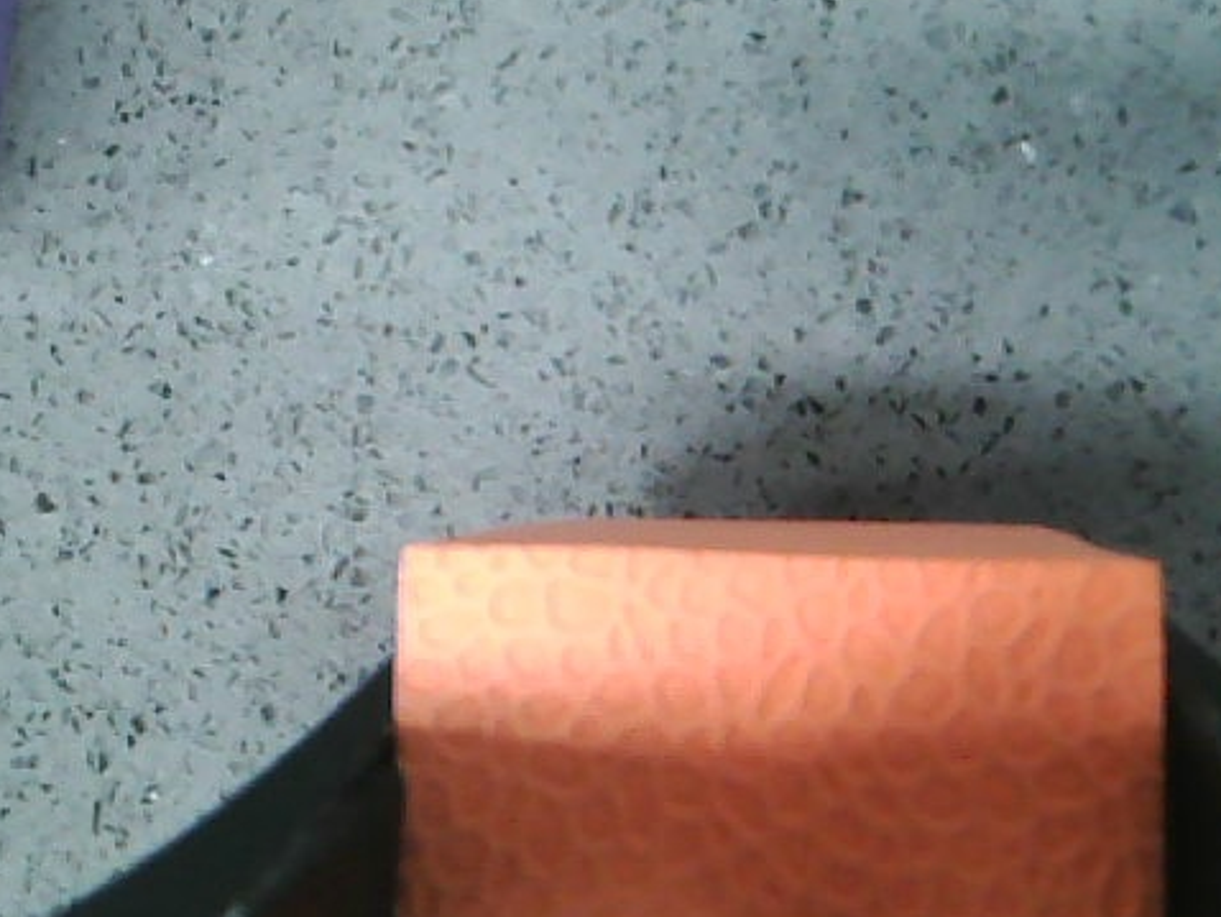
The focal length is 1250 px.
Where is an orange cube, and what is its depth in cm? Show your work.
Pixel: (729, 762)
Edge pixels: (402, 763), (1160, 763)
Size in pixels = 1160 − 402 = 758 px
Physical size ≈ 5.3 cm
Depth = focal length × physical size / size in pixels = 1250 × 5.3 / 758 = 8.7 cm
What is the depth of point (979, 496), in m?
0.17
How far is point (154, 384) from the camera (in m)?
0.19
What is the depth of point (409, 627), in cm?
8.9
